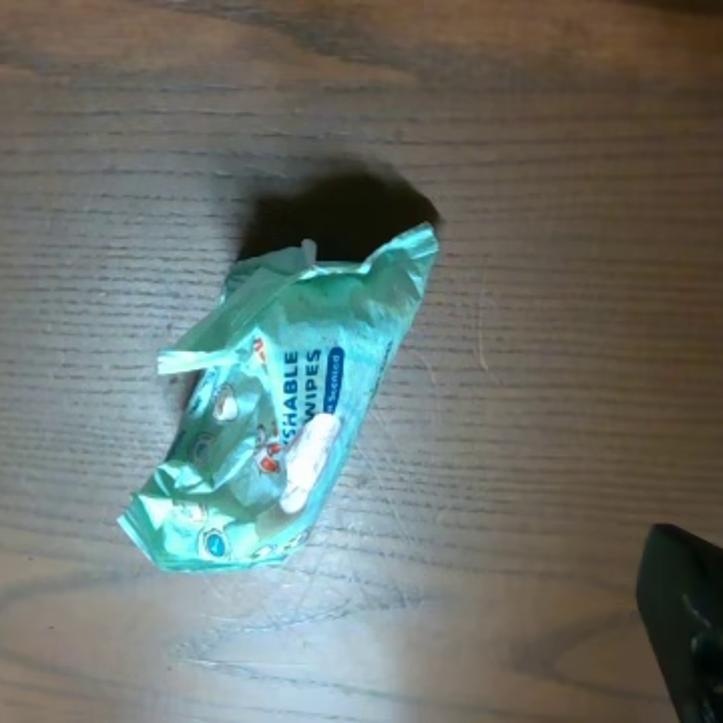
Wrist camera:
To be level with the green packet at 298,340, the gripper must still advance 7 cm.
